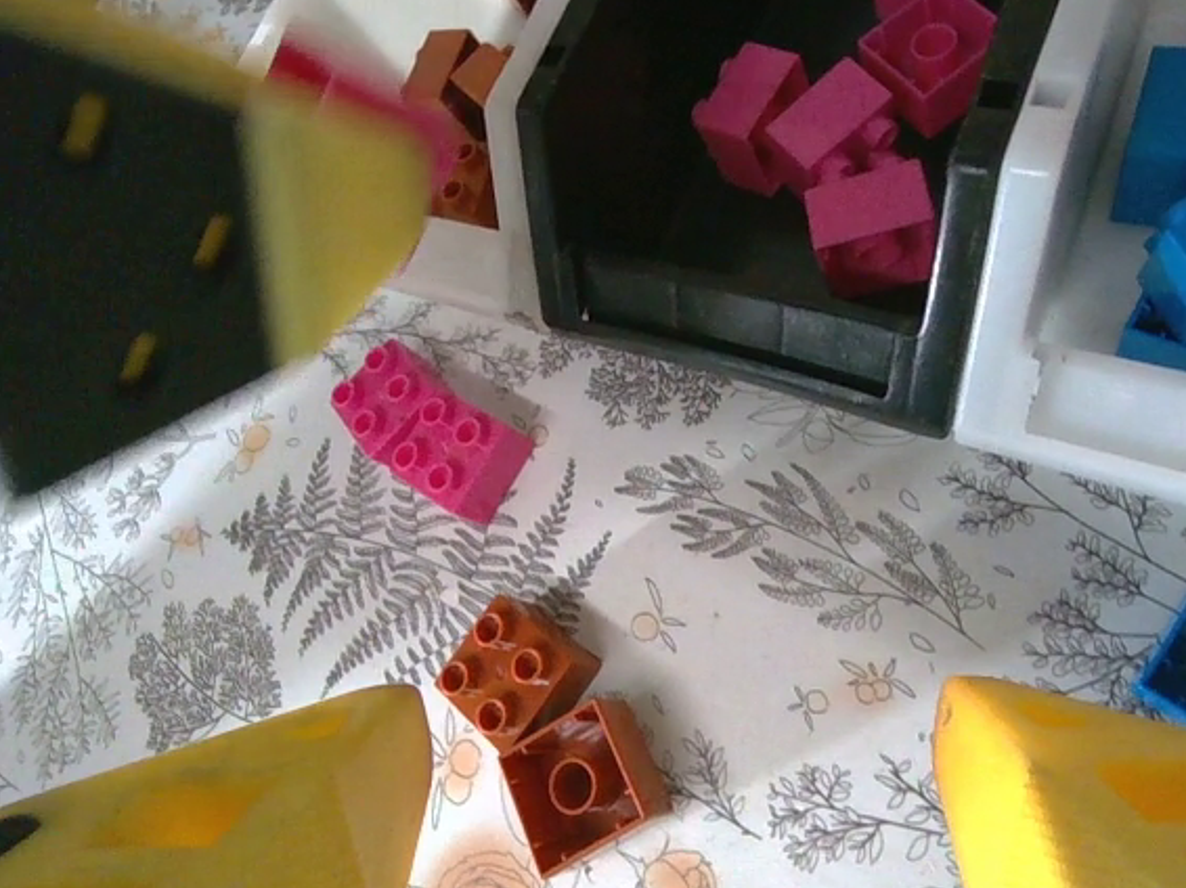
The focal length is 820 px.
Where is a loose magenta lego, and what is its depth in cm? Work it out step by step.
Location: (430, 430)
Edge pixels: (396, 478), (458, 393)
Apparent span = √((458 − 396)² + (478 − 393)²) = 105 px
True span ≈ 3.3 cm
Depth = focal length × true span / apparent span = 820 × 3.3 / 105 = 25.8 cm
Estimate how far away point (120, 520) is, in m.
0.327
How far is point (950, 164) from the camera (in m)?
0.161
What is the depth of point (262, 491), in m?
0.304
